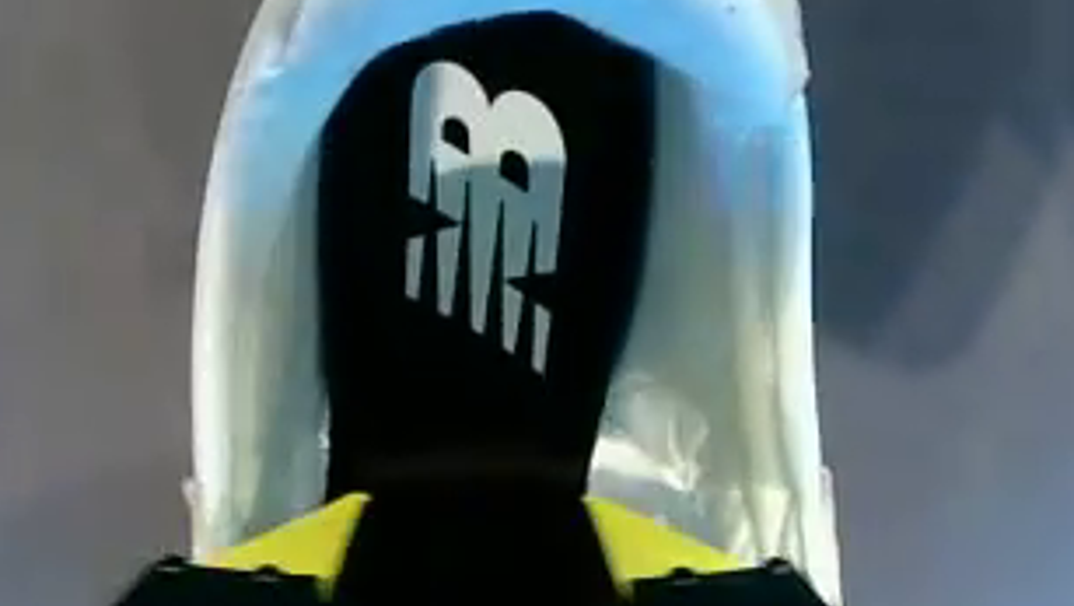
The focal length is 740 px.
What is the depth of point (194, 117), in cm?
16.6
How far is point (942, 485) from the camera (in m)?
0.210
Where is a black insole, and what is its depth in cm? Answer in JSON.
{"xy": [488, 155], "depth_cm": 12.9}
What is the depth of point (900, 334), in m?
0.193
